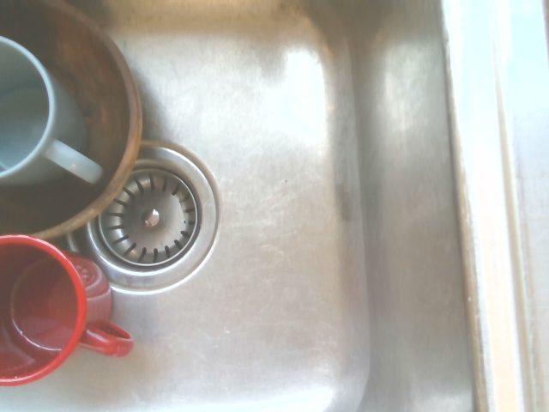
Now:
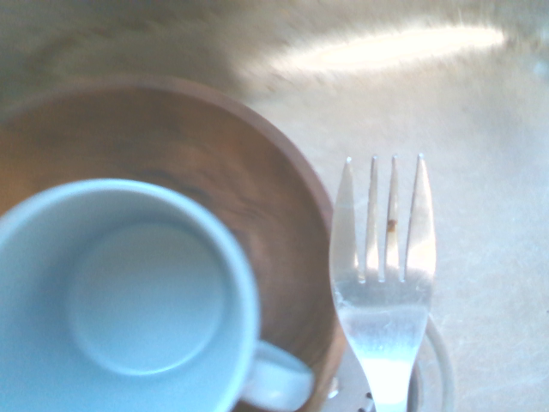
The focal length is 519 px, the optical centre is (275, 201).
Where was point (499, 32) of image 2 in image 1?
out of view
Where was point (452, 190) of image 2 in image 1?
[235, 97]
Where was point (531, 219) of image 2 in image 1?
[282, 122]
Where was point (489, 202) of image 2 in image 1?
[257, 108]
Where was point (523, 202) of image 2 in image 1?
[279, 110]
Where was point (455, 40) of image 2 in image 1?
[251, 1]
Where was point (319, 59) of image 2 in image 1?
[161, 3]
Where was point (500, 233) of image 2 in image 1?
[261, 128]
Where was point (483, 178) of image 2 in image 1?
[256, 93]
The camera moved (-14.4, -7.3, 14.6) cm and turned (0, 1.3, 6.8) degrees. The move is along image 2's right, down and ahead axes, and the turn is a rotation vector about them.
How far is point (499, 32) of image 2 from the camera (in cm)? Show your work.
In image 1: out of view, so can't triangulate
Estimated depth: about 27.9 cm
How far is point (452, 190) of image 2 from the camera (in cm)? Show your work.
In image 1: (235, 97)
Lens distortion: small
Corrected for the turn = (235, 97) rotated by (0, -1.3, -6.8) degrees = (211, 103)
Parallax in x = 211 - 452 = -241 px
Pixels from centre = 211 - 275 = -64 px
Depth = (focal length * move right - pixels from centre * move ahead) / parallax = (519 * (-14.4) - (-64) * 14.6) / (-241) = (-7473.6 - (-934.4)) / (-241) = -6539.2 / (-241) = 27.1 cm
